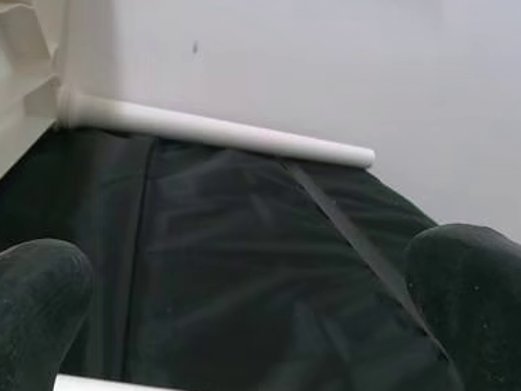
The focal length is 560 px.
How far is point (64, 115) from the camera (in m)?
0.610
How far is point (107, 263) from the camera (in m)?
0.325
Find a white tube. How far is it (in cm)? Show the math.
Pixel: (79, 108)
Opposite edges: (59, 106), (372, 150)
Apparent span = sqrt((372 - 59)^2 + (150 - 106)^2) = 316 px
Actual span ≈ 36.3 cm
Depth = focal length * actual span / apparent span = 560 * 36.3 / 316 = 64.3 cm
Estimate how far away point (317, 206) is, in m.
0.497
